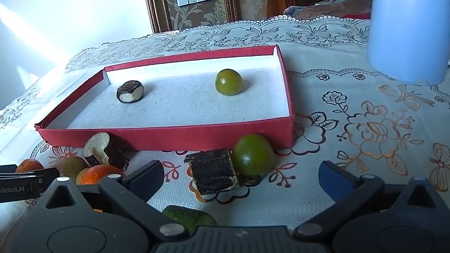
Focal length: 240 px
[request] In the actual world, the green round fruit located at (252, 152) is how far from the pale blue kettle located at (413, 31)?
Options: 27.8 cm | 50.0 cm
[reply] 27.8 cm
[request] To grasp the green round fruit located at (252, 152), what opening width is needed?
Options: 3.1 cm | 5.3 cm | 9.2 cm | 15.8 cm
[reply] 3.1 cm
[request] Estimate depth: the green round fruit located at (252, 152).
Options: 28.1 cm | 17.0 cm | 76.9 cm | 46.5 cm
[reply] 17.0 cm
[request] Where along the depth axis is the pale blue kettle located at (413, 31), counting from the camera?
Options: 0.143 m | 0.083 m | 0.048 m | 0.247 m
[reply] 0.247 m
